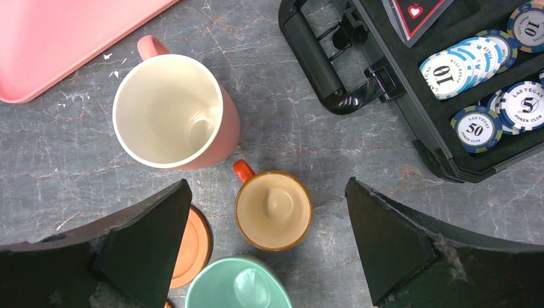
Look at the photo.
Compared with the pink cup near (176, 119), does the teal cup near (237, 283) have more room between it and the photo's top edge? Yes.
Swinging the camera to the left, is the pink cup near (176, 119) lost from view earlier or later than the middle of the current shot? Later.
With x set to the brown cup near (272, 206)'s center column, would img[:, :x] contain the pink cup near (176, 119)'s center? Yes.
